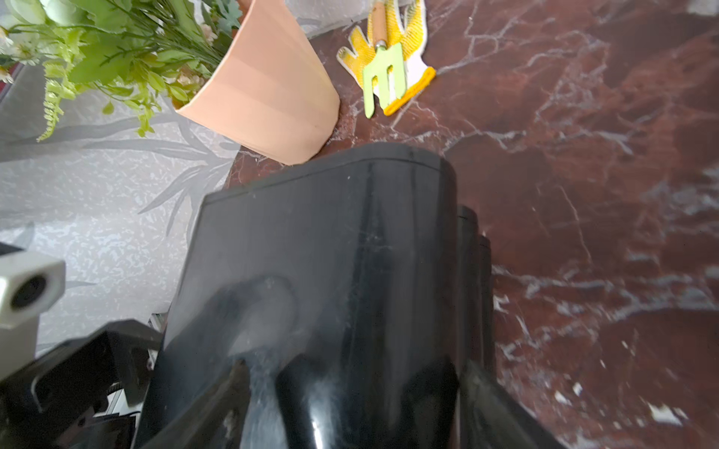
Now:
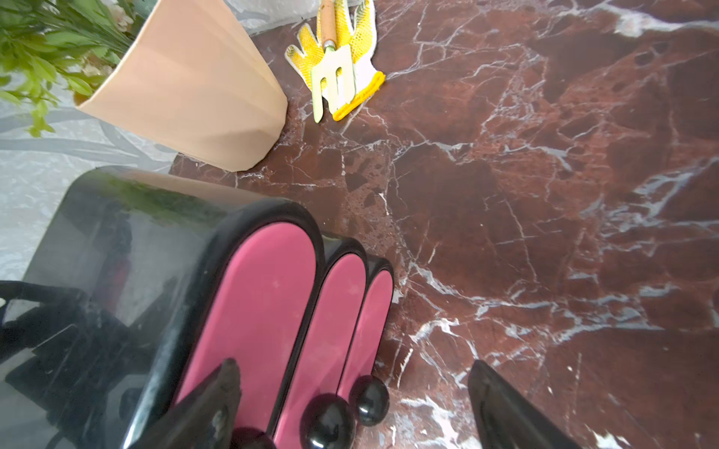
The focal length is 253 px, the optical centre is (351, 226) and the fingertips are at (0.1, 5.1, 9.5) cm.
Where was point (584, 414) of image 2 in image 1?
[638, 388]
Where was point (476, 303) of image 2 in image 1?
[526, 282]
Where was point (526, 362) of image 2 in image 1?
[578, 337]
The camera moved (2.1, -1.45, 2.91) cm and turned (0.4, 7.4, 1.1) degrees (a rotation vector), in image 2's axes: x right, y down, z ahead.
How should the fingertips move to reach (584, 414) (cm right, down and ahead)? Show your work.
In image 1: (638, 388)
Lens distortion: small
Corrected for the turn = (638, 388) rotated by (-0.4, -7.4, -1.1) degrees = (576, 366)
Shift in y = 366 - 414 = -48 px
Pixels from centre = 366 - 226 = 140 px
Depth = (focal length * move down - pixels from centre * move ahead) / shift = (253 * (-1.45) - 140 * 2.91) / (-48) = (-366.85 - 407.4) / (-48) = -774.25 / (-48) = 16.1 cm
Right of the camera ~ 14.9 cm
Down from the camera ~ 11.2 cm
From the fingertips = (right, down, depth) - fingertips = (14.9, 11.2, 16.1) - (0.1, 5.1, 9.5) = (14.8, 6.1, 6.6) cm
If I closed now, would that point be between the fingertips? no
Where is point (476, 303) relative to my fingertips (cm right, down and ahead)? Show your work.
In image 1: (526, 282)
Lens distortion: small
Corrected for the turn = (526, 282) rotated by (-0.4, -7.4, -1.1) degrees = (483, 277)
Shift in y = 277 - 303 = -26 px
Pixels from centre = 277 - 226 = 51 px
Depth = (focal length * move down - pixels from centre * move ahead) / shift = (253 * (-1.45) - 51 * 2.91) / (-26) = (-366.85 - 148.41) / (-26) = -515.26 / (-26) = 19.8 cm
Right of the camera ~ 9.8 cm
Down from the camera ~ 5.6 cm
From the fingertips = (right, down, depth) - fingertips = (9.8, 5.6, 19.8) - (0.1, 5.1, 9.5) = (9.7, 0.5, 10.3) cm
If I closed now, would that point be between the fingertips? no
